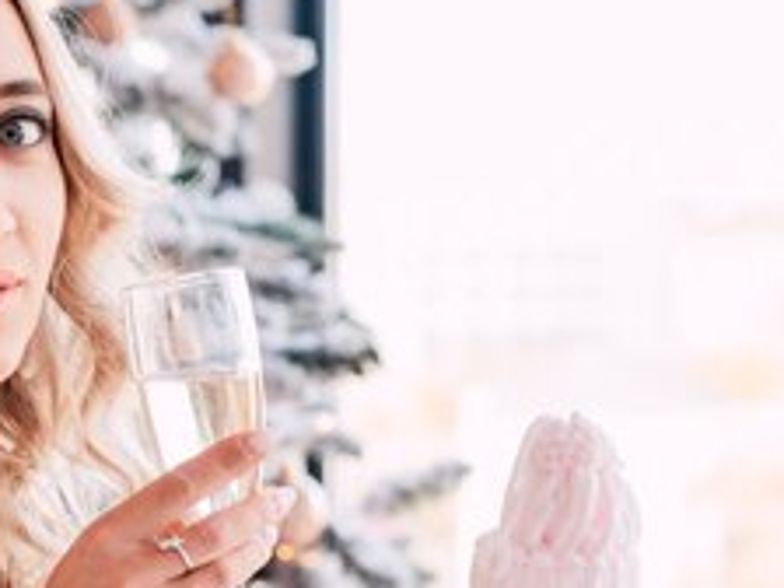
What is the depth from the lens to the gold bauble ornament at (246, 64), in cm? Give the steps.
Opposite edges: (242, 29), (242, 110)
Physical size parallel to the image plane: about 10.4 cm
Apparent size = 110 - 29 = 81 px
Focal length: about 2670 px
Distance = focal length * physical size / apparent size = 2670 * 10.4 / 81 = 342.8 cm
